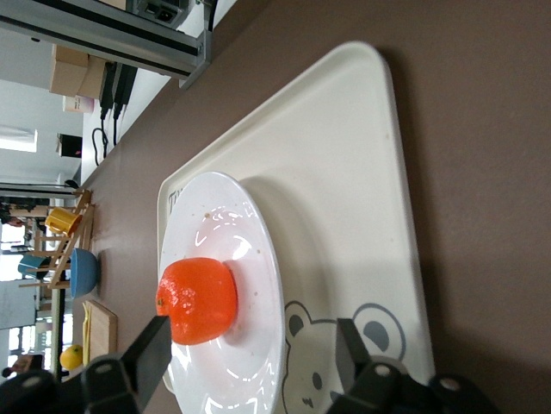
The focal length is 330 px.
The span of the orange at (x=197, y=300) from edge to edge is 0.064 m.
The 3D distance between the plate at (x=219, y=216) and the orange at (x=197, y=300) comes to 0.064 m.
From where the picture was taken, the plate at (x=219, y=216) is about 0.259 m away.
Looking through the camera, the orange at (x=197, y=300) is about 0.236 m away.
